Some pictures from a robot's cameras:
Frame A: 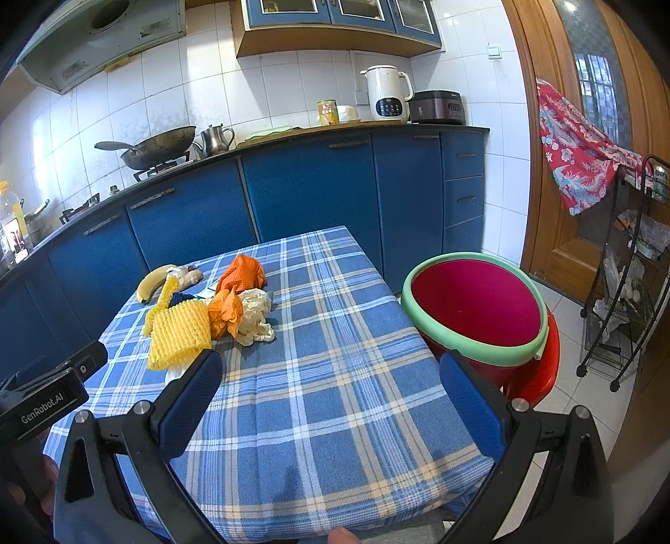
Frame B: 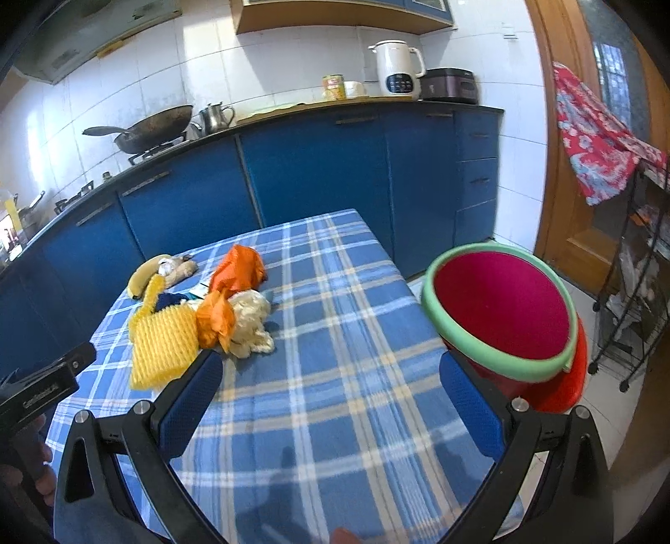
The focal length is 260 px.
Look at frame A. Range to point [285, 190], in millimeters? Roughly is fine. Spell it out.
seven hundred seventy-two millimetres
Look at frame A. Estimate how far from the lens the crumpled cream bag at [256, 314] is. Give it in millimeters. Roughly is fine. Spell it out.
two hundred ninety-six millimetres
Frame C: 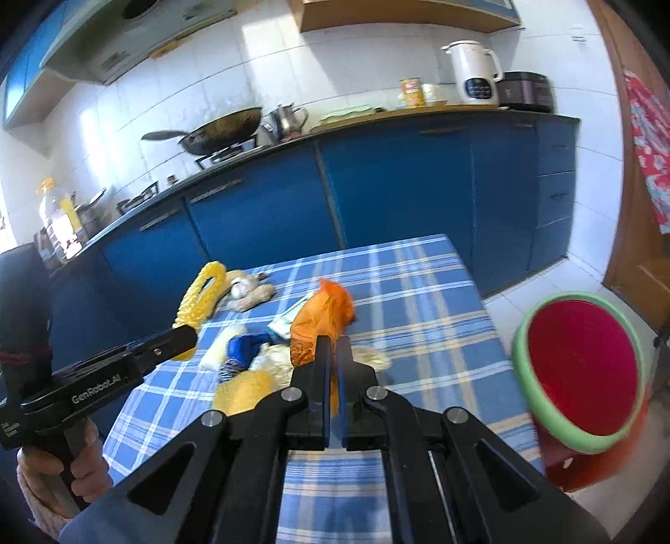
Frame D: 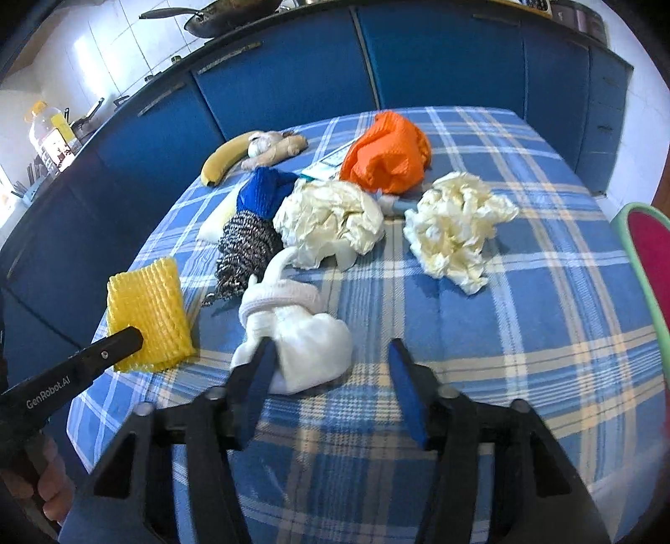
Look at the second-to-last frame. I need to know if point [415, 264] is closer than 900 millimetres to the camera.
yes
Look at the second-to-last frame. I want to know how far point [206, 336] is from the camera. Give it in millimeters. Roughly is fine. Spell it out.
four hundred two millimetres
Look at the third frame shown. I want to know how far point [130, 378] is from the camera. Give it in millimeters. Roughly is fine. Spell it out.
ninety-three millimetres
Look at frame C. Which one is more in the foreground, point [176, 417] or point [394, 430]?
point [394, 430]
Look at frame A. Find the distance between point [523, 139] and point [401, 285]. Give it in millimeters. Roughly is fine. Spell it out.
one thousand two millimetres
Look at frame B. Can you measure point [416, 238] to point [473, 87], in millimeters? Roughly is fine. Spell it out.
nine hundred five millimetres
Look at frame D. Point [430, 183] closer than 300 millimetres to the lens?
yes
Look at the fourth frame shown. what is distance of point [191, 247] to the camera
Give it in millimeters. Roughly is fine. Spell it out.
two hundred forty-eight millimetres
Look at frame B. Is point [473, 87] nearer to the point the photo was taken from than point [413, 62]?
no
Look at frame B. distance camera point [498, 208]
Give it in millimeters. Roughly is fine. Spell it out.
one thousand two hundred eight millimetres
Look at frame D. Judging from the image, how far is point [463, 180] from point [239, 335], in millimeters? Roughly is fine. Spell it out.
one hundred sixty-nine millimetres
